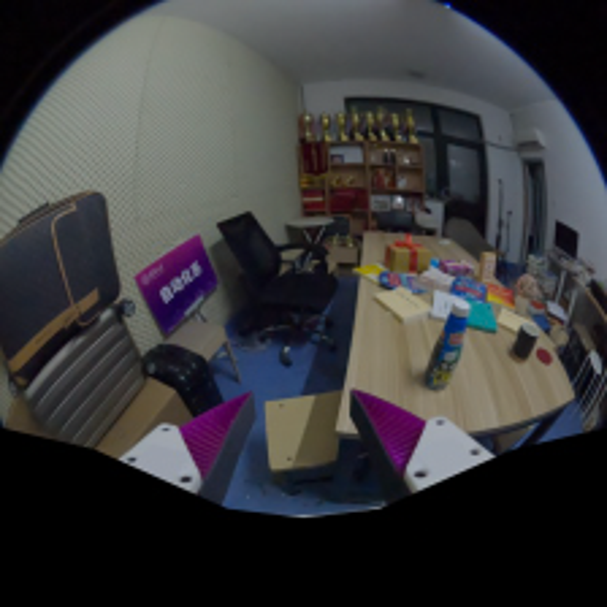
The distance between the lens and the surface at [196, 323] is 1.37 meters.
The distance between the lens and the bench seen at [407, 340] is 0.65 meters.
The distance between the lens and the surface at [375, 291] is 0.96 meters.
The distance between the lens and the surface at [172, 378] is 0.86 meters.
